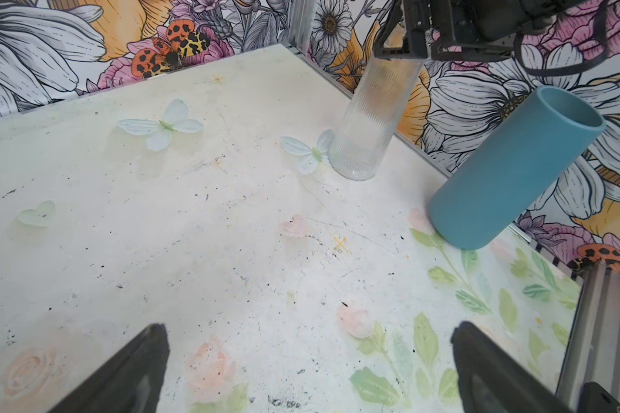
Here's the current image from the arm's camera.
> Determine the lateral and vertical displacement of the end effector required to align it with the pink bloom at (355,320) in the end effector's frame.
5.4 cm to the right / 20.8 cm down
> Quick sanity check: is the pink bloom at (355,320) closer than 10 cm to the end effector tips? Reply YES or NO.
NO
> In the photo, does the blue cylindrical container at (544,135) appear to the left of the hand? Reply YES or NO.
NO
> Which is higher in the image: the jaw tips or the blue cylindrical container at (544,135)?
the blue cylindrical container at (544,135)
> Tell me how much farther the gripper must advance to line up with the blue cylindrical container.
22.8 cm
